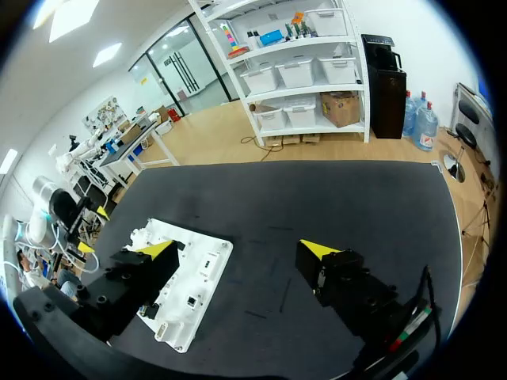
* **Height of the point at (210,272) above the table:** 1.0 in
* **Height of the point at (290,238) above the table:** 0.0 in
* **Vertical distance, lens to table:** 10.6 in
